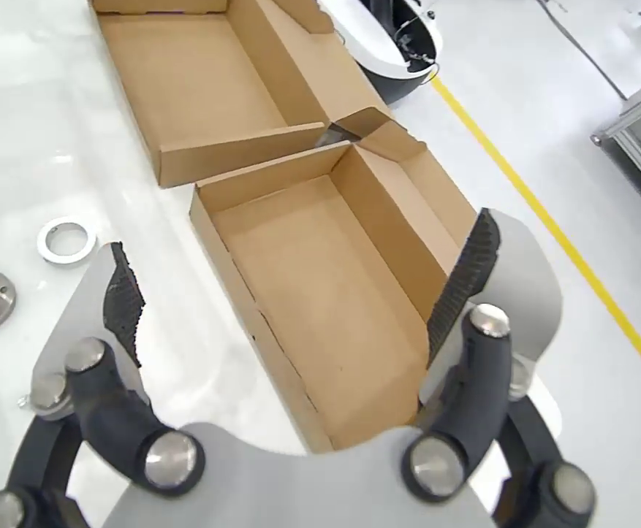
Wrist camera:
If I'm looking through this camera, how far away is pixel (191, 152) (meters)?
0.356m.
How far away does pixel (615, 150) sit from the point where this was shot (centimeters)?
249.4cm.
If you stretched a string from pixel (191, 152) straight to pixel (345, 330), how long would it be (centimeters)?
26.0cm.
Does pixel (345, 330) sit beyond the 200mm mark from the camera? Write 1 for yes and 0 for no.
1
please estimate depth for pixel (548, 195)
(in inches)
78.2in.
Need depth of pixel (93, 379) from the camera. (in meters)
0.074m.
